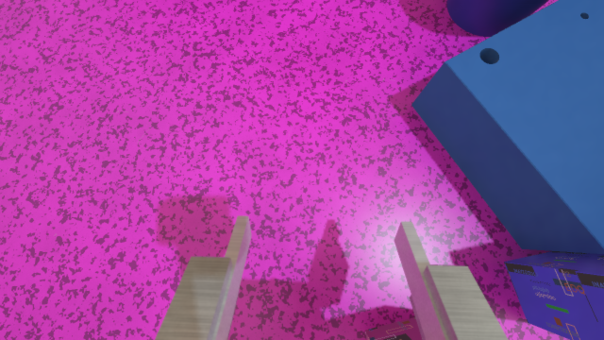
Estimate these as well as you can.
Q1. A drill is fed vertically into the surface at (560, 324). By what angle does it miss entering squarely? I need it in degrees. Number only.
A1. 90

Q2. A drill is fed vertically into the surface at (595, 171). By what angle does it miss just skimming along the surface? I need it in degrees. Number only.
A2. 90

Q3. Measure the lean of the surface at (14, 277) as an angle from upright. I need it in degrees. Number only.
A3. 90

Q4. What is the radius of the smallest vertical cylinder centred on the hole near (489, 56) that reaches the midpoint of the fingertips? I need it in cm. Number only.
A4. 16

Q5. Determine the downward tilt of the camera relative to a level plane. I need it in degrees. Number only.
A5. 75

